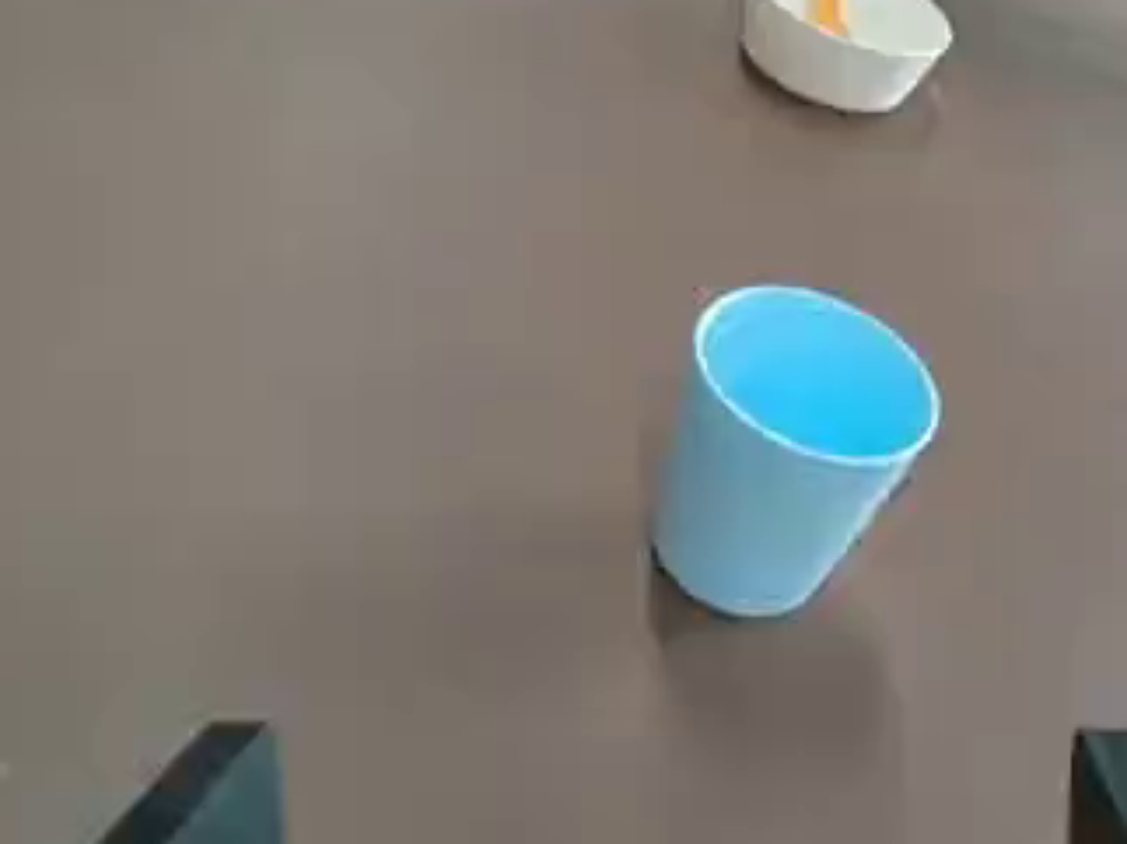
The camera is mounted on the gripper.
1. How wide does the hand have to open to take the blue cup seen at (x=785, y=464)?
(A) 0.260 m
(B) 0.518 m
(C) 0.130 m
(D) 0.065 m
(D) 0.065 m
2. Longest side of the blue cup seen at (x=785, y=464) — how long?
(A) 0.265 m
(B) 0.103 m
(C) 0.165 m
(B) 0.103 m
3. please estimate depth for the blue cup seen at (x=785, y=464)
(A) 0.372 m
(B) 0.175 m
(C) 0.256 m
(A) 0.372 m
